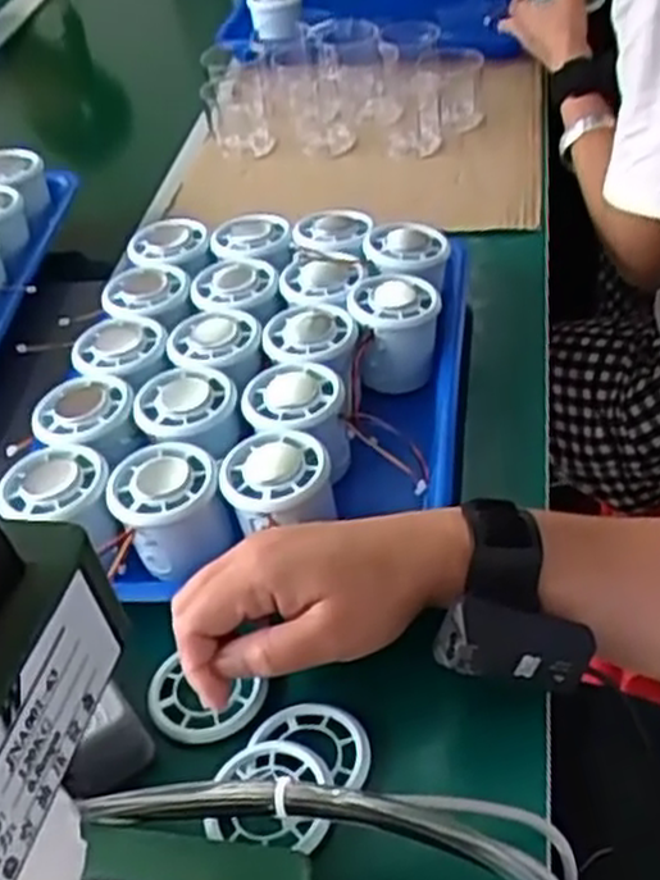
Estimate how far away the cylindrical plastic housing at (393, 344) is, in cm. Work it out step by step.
Opposite edges: (393, 273), (393, 394)
Actual size ≈ 7.8 cm
Size in pixels = 394 - 273 = 121 px
Focal length ≈ 950 px
Distance = focal length · actual size / size in pixels = 950 · 7.8 / 121 = 61.2 cm
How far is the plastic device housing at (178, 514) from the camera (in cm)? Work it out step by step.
Opposite edges: (138, 450), (209, 562)
Actual size ≈ 7.1 cm
Size in pixels = √((209 - 138)² + (562 - 450)²) = 133 px
Distance = focal length · actual size / size in pixels = 950 · 7.1 / 133 = 50.7 cm
